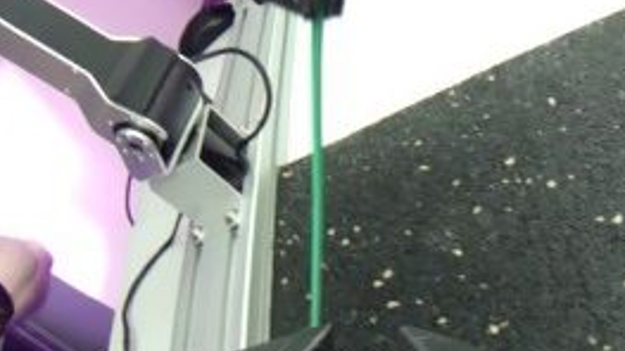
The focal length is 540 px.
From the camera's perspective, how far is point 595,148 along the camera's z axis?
293 millimetres

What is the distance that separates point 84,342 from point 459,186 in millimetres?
1559

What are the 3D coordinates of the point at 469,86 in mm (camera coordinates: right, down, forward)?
(116, -68, 390)

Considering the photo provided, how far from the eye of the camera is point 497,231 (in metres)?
0.305

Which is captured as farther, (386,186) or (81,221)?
(81,221)

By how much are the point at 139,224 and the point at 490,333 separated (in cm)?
45.0

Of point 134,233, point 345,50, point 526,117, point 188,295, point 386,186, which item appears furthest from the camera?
point 134,233

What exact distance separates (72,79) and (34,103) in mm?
1340

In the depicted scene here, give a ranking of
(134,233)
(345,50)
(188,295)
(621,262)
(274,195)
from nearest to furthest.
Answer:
(621,262), (188,295), (274,195), (345,50), (134,233)

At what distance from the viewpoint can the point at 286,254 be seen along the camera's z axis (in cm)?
40.6

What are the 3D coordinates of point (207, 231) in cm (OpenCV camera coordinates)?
(-8.7, 4.5, 43.9)

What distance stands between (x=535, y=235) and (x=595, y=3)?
0.715ft

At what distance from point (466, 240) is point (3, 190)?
1.365 m

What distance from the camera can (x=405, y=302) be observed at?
31.7 cm

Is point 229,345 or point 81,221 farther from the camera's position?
point 81,221

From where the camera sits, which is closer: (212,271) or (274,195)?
(212,271)

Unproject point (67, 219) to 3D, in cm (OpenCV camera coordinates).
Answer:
(-72.1, 12.2, 147.0)

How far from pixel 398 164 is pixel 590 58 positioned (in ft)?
0.524

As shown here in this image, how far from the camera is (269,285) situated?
0.397 metres

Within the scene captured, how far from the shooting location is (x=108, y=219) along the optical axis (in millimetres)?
1611

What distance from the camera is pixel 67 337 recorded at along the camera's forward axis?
5.014 ft

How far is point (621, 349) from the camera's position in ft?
0.719

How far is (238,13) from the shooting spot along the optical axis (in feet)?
2.296
